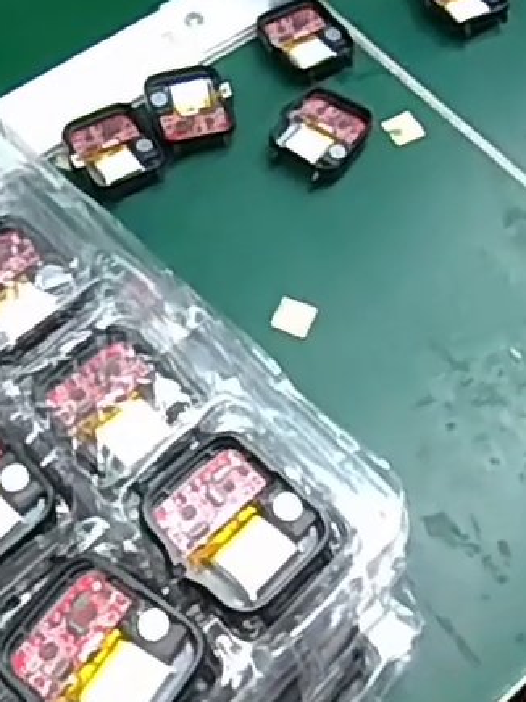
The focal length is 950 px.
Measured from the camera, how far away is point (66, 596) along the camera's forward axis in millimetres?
234

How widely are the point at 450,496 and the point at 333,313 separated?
0.297 ft

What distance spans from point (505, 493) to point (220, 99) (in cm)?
22.1

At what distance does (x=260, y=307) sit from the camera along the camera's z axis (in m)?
0.406

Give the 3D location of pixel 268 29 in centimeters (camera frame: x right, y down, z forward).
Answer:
(0.3, -15.7, 46.9)

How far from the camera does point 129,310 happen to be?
0.287m

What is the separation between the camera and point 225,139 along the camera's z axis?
439mm

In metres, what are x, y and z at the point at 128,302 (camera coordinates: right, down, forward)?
(-0.041, -0.015, 0.288)

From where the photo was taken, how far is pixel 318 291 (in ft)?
1.342

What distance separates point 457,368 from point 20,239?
186mm

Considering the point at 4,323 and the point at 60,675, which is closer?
the point at 60,675

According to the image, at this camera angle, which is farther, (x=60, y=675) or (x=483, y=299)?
(x=483, y=299)

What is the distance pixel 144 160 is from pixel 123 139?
0.051 ft

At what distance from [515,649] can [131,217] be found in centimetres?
23.6

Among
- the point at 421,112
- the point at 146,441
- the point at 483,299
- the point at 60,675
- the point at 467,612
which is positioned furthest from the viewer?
the point at 421,112

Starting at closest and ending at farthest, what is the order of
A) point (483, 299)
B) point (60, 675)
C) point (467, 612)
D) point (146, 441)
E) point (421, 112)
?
point (60, 675) → point (146, 441) → point (467, 612) → point (483, 299) → point (421, 112)

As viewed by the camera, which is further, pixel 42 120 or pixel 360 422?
pixel 42 120

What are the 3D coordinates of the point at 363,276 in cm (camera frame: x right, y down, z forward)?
(4.3, -3.2, 41.1)

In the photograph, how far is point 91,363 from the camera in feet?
0.920

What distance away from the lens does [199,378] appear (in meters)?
0.276

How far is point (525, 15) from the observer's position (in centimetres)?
48.7

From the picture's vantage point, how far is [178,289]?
28.8cm

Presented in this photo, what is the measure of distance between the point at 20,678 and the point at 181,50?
0.327m
